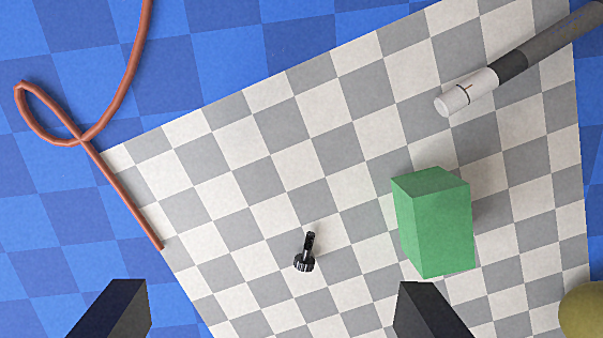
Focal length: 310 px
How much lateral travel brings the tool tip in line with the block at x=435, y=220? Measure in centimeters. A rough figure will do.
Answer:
Right by 9 centimeters.
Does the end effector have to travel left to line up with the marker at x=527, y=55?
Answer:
No.
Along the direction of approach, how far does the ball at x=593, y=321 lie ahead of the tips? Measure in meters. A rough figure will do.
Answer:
0.05 meters.
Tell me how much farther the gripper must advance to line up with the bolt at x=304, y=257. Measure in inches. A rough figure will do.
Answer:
3 inches.
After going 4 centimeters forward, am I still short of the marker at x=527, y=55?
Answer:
Yes.
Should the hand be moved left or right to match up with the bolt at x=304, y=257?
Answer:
Right.
